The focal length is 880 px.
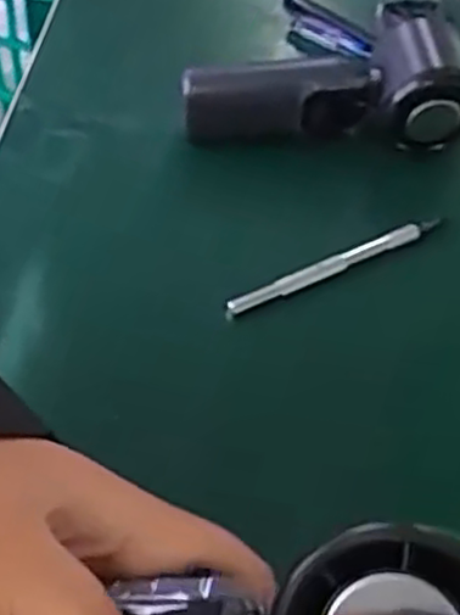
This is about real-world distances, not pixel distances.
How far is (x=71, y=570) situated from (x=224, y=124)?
1.210 feet

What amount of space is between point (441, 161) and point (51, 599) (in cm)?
39.0

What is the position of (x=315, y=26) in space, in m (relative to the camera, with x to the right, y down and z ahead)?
(0.054, -0.180, 0.589)

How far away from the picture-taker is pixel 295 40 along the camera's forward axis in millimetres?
589

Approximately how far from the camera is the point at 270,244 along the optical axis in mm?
494

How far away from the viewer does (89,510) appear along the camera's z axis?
221 millimetres

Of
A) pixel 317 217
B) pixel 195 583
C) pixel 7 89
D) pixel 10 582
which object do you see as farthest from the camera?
pixel 7 89

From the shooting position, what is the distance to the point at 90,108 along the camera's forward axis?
0.517 meters

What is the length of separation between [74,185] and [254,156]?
106 mm

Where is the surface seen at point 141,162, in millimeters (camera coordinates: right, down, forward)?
(-52, -84, 520)

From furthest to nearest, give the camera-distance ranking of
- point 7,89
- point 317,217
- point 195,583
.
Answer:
point 7,89, point 317,217, point 195,583

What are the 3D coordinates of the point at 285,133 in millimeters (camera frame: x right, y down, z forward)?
(31, -100, 521)

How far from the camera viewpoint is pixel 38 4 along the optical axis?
750 millimetres

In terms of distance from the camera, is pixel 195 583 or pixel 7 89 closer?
pixel 195 583

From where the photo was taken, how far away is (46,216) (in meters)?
0.512

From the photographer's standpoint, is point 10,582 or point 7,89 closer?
point 10,582

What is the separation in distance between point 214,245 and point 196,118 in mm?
81

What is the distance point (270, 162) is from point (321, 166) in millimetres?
29

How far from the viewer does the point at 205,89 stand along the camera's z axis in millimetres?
510

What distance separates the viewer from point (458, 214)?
19.81 inches

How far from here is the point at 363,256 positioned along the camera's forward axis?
1.603 ft

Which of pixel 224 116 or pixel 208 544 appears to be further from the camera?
pixel 224 116

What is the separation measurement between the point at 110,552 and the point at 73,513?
0.014 metres
